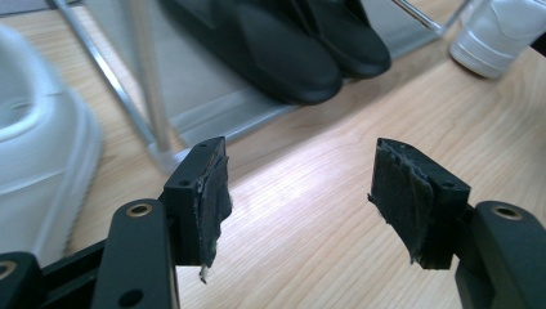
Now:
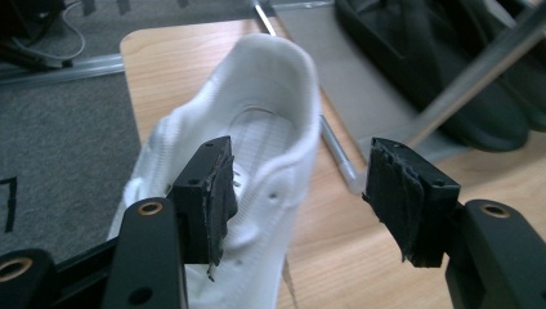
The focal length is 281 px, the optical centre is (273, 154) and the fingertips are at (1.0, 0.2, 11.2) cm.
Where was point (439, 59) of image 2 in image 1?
[246, 22]
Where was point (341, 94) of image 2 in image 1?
[157, 75]
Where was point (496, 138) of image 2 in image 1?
[314, 91]
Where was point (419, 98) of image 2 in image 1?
[237, 65]
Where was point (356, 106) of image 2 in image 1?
[173, 84]
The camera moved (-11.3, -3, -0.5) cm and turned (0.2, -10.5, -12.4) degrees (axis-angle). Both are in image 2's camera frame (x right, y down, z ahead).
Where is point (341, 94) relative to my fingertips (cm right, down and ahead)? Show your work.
In image 1: (157, 75)
Lens distortion: small
With the camera's turn undone = (157, 75) rotated by (-0.2, 10.5, 12.4) degrees = (231, 63)
Parallax in x = 231 − 341 = -110 px
Pixels from centre = 231 − 273 = -42 px
Depth = (focal length × move right − pixels from centre × move ahead) ÷ parallax = (281 × (-11.3) − (-42) × (-0.5)) ÷ (-110) = (-3175.3 − 21) ÷ (-110) = -3196.3 ÷ (-110) = 29.1 cm
Right of the camera = (x − centre x) × depth ÷ focal length = (341 − 273) × 29.1 ÷ 281 = 7.0 cm
Down from the camera = (y − centre y) × depth ÷ focal length = (94 − 154) × 29.1 ÷ 281 = -6.2 cm
Offset = (right, down, depth) − fingertips = (7.0, -6.2, 29.1) − (1.0, 0.2, 11.2) = (6.0, -6.4, 17.9) cm
Would closing now pinch that exact spot? no
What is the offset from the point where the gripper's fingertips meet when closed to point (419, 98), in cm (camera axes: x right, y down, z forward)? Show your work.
In image 1: (237, 65)
Lens distortion: small
With the camera's turn undone = (237, 65) rotated by (-0.2, 10.5, 12.4) degrees = (308, 66)
Parallax in x = 308 − 419 = -111 px
Pixels from centre = 308 − 273 = 35 px
Depth = (focal length × move right − pixels from centre × move ahead) ÷ parallax = (281 × (-11.3) − 35 × (-0.5)) ÷ (-111) = (-3175.3 − (-17.5)) ÷ (-111) = -3157.8 ÷ (-111) = 28.4 cm
Right of the camera ≈ 14.8 cm
Down from the camera ≈ -5.8 cm
Offset = (right, down, depth) − fingertips = (14.8, -5.8, 28.4) − (1.0, 0.2, 11.2) = (13.8, -6.0, 17.2) cm
Would closing now pinch that exact spot? no
